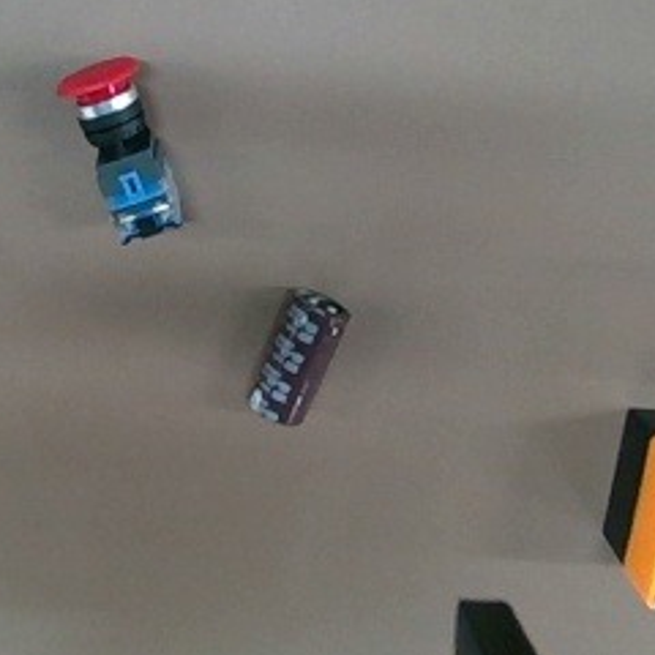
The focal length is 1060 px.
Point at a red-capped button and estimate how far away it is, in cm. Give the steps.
Position in the image: (99, 80)
Edge pixels: (60, 97), (141, 65)
Size in the image = √((141 - 60)² + (97 - 65)²) = 87 px
Physical size ≈ 3.8 cm
Distance from the camera = focal length × physical size / size in the image = 1060 × 3.8 / 87 = 46.3 cm
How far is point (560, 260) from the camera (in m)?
0.519
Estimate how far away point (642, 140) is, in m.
0.503
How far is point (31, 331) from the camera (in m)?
0.526
